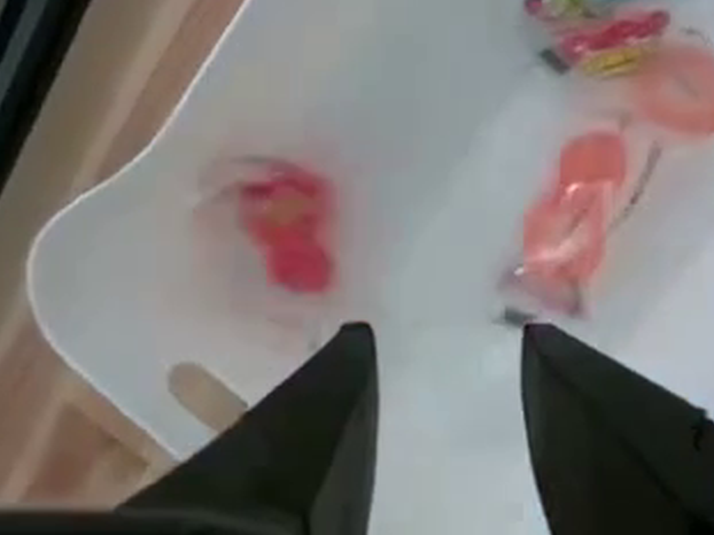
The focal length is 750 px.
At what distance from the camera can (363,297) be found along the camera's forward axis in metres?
0.231

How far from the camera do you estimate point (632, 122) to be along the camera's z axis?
0.658 ft

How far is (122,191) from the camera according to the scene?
0.181m

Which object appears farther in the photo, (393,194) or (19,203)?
(19,203)

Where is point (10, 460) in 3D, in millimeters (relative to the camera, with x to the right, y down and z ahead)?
(-131, 72, 289)

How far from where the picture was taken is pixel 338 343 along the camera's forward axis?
98mm

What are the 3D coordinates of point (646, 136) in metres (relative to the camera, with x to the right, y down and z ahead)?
(0.080, -0.036, 0.201)

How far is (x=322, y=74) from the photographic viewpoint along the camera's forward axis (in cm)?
21.6

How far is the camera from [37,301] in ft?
0.561

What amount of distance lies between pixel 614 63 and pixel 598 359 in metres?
0.131

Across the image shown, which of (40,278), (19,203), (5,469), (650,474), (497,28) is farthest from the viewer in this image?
(5,469)

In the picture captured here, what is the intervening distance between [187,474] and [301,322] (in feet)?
0.530

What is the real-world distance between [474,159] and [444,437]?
8.8cm

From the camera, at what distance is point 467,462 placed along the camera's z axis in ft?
0.790

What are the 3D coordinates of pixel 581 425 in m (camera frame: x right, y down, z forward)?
(0.024, 0.017, 0.081)

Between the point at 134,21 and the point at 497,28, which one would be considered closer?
the point at 497,28

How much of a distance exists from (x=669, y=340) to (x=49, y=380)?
0.212 m

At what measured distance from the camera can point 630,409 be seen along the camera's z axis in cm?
7.6

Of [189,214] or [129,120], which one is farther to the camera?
[129,120]

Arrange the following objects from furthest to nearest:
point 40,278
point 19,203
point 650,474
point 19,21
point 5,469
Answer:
point 5,469 → point 19,203 → point 19,21 → point 40,278 → point 650,474

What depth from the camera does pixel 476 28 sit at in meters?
0.206

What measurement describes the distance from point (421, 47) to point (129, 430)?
0.169 metres

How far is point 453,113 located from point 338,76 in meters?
0.036
